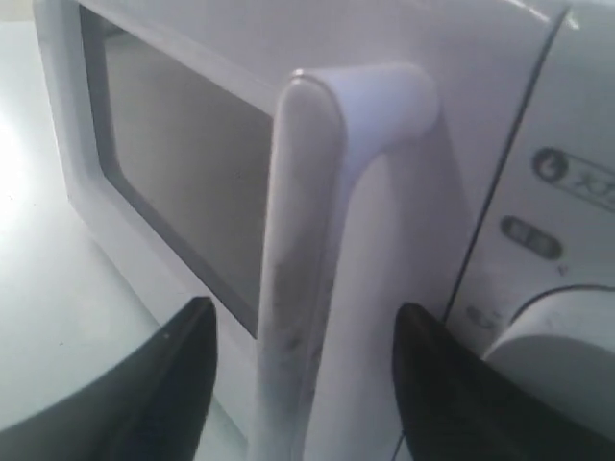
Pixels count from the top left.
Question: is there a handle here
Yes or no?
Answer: yes

